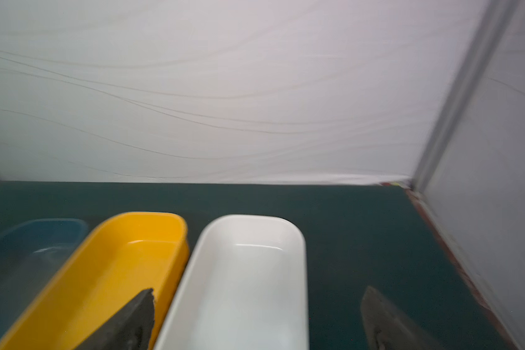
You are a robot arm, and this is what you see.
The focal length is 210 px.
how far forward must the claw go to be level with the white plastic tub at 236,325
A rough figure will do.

About 12 cm along the axis.

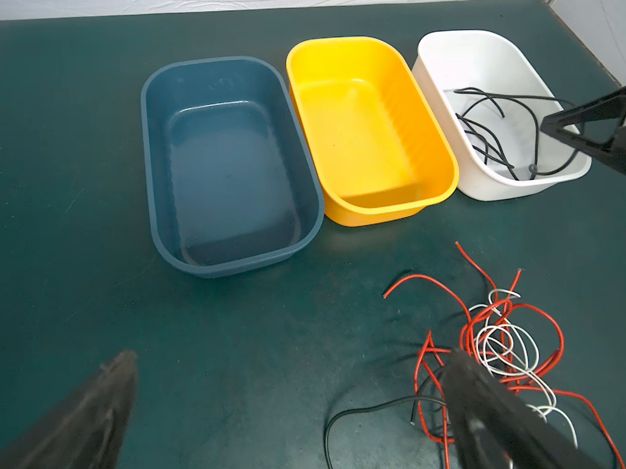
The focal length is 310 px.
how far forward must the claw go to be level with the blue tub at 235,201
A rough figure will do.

About 27 cm along the axis.

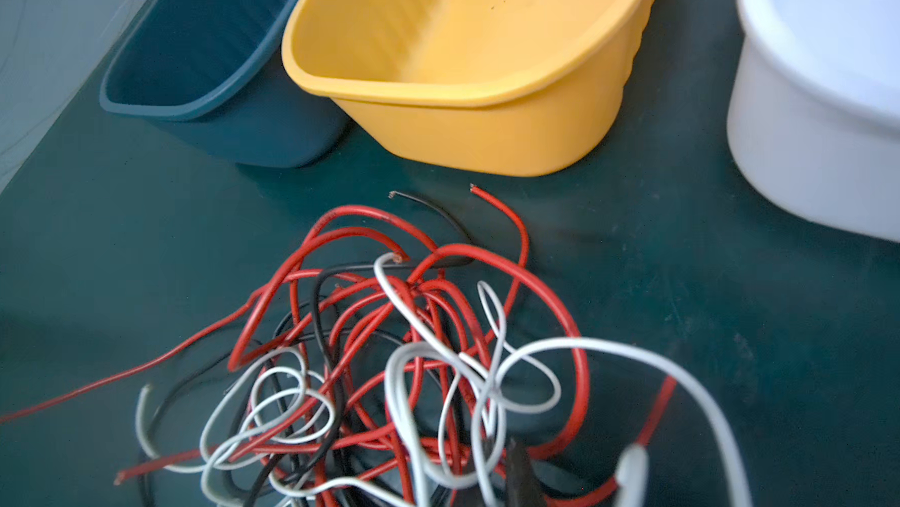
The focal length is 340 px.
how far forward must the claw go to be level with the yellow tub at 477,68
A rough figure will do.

About 17 cm along the axis.

